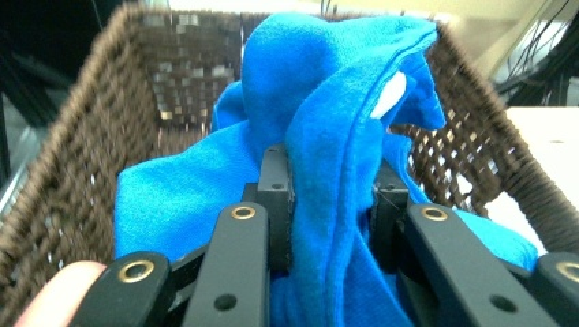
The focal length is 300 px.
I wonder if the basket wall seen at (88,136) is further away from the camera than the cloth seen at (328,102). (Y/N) Y.
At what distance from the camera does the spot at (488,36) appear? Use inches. About 66.5 in.
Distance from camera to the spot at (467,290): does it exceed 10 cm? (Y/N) N.
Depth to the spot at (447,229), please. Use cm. About 6.8 cm.
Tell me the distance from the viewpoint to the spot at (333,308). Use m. About 0.070 m.
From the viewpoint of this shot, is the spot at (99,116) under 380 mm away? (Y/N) Y.
